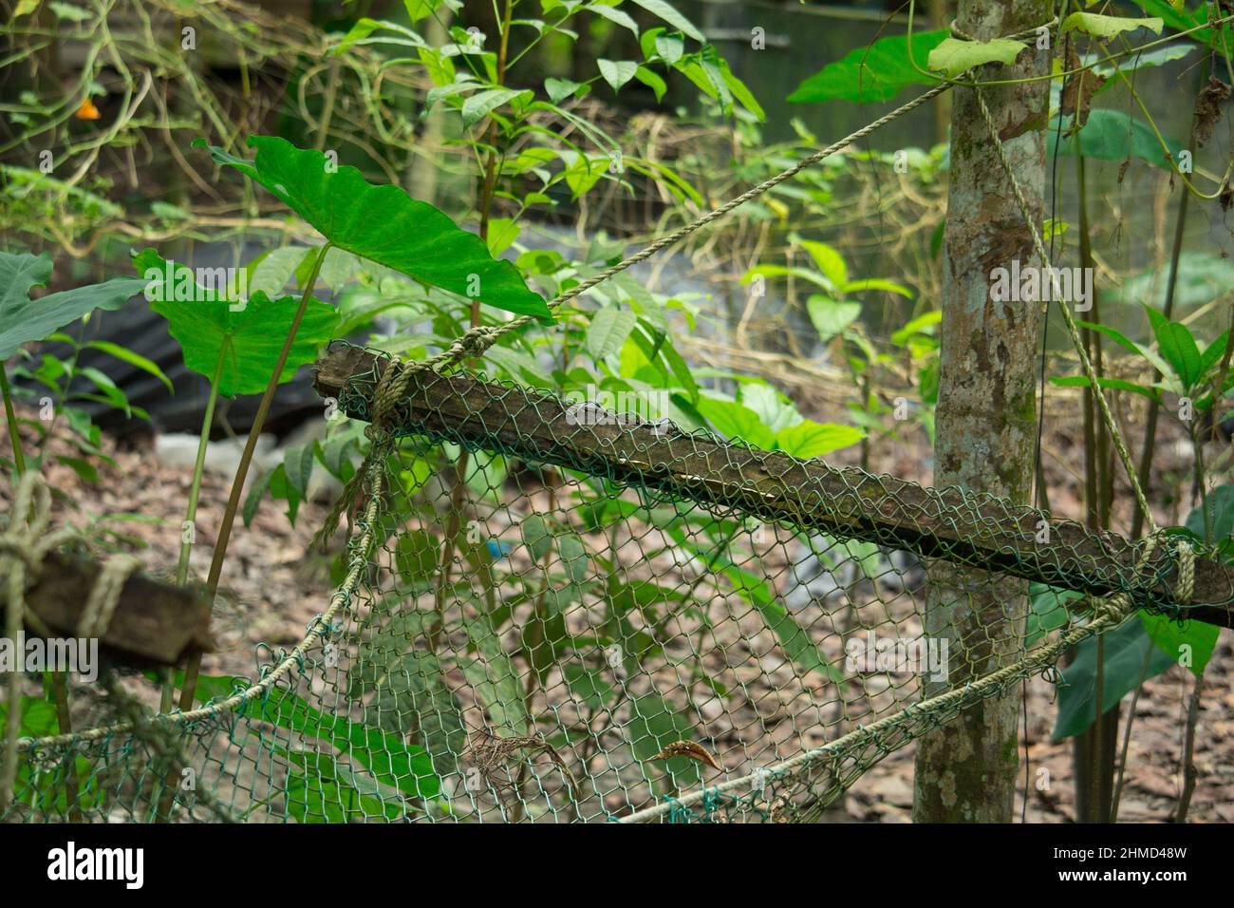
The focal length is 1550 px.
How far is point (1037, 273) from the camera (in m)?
1.602
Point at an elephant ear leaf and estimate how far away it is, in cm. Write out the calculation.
Pixel: (383, 225)
Endpoints: (198, 139), (550, 312)
Apparent size = sqrt((550 - 198)^2 + (312 - 139)^2) = 392 px
True size ≈ 35.4 cm
Depth = focal length * true size / apparent size = 1550 * 35.4 / 392 = 140.0 cm
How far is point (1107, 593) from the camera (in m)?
1.453
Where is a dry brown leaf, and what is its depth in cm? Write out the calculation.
Pixel: (1078, 91)
Endpoints: (1074, 48), (1077, 131)
Apparent size = sqrt((1077 - 1074)^2 + (131 - 48)^2) = 83 px
True size ≈ 9.1 cm
Depth = focal length * true size / apparent size = 1550 * 9.1 / 83 = 169.9 cm
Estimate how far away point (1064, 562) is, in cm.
144.1
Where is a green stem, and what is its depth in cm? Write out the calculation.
Pixel: (243, 476)
Endpoints: (180, 706), (328, 242)
Apparent size = sqrt((328 - 180)^2 + (706 - 242)^2) = 487 px
True size ≈ 48.0 cm
Depth = focal length * true size / apparent size = 1550 * 48.0 / 487 = 152.8 cm
